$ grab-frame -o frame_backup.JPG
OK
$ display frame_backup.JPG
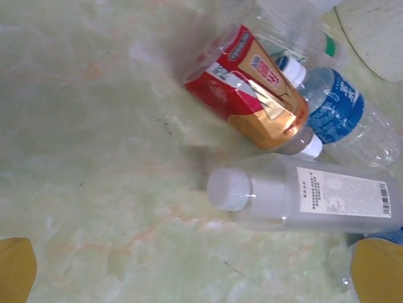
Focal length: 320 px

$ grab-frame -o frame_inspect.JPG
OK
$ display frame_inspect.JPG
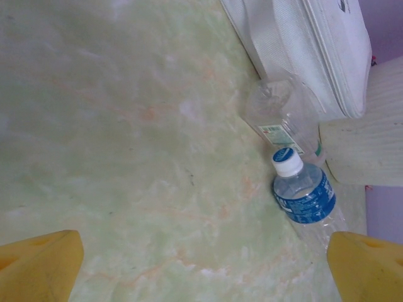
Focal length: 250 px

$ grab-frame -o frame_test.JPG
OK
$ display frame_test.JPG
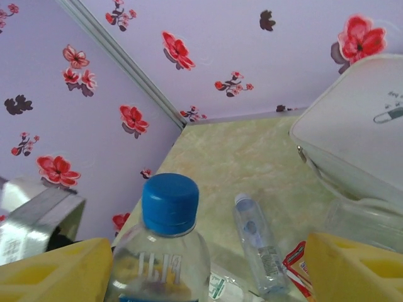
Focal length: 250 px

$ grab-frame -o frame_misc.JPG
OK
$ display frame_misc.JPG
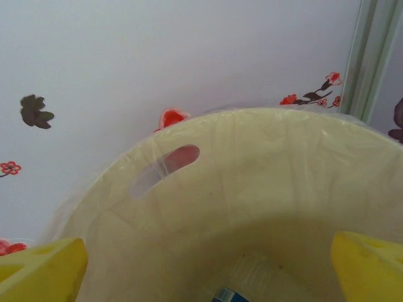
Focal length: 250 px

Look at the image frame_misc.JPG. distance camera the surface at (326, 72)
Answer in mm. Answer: Roughly 349 millimeters from the viewpoint.
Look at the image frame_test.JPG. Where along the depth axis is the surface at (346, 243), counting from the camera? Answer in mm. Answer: I'd estimate 79 millimeters.
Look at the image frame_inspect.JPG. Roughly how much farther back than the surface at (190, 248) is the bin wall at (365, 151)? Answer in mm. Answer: Roughly 197 millimeters farther from the camera.
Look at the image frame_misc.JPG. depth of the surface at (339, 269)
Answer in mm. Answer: Approximately 88 millimeters.
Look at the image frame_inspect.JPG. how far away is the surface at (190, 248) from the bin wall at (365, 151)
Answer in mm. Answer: It's about 355 millimeters.
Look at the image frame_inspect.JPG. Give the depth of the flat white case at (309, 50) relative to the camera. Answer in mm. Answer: It's about 268 millimeters away.
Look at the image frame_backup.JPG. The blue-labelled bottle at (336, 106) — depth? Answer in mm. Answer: Its depth is about 287 millimeters.
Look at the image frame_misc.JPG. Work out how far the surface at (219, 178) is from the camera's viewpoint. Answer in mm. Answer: It's 302 millimeters away.
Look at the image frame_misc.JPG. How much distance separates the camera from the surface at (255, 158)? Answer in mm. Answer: The depth is 281 millimeters.
